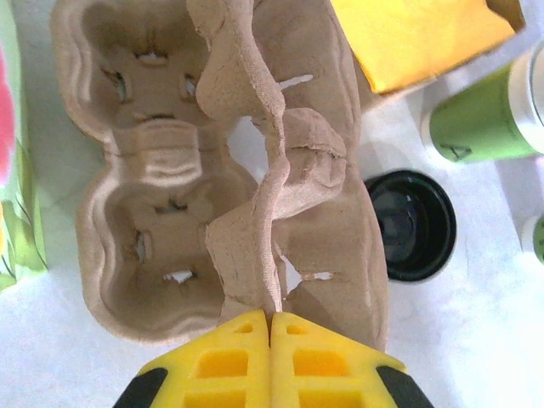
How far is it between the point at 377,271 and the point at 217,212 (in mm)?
112

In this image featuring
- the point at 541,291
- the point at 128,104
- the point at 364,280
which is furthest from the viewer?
the point at 541,291

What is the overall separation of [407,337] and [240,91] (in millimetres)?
290

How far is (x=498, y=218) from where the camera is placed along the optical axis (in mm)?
369

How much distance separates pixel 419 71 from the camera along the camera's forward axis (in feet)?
0.912

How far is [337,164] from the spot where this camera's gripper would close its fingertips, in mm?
73

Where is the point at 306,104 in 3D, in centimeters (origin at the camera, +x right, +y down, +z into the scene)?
(1.7, -4.4, 14.6)

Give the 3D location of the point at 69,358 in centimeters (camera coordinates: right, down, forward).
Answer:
(-12.7, 9.8, 21.2)

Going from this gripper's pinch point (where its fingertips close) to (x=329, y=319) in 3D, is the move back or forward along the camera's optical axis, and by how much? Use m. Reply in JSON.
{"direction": "forward", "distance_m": 0.069}

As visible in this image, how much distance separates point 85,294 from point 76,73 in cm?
11.8

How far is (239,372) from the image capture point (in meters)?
0.071

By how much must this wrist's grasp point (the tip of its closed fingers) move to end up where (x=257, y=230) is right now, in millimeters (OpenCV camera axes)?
(-4, -28, 1)

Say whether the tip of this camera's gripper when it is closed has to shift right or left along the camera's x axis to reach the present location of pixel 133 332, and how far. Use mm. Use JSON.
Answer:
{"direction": "left", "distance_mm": 72}

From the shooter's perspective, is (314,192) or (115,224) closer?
(314,192)

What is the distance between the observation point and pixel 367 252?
152mm

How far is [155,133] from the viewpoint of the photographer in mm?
191

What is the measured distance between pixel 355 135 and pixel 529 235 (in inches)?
13.86

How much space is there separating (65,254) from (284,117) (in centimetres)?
17.7

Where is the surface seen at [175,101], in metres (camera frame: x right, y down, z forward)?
(-0.065, -0.073, 0.235)

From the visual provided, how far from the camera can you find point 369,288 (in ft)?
0.510

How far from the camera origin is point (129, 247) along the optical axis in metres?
0.204

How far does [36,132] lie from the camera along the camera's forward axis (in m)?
0.215

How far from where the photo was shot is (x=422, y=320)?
0.318 metres

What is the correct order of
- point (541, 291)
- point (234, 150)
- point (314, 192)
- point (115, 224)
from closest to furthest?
point (314, 192), point (115, 224), point (234, 150), point (541, 291)

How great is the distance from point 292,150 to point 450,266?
287mm

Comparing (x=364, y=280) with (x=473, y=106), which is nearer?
(x=364, y=280)

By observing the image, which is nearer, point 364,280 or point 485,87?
point 364,280
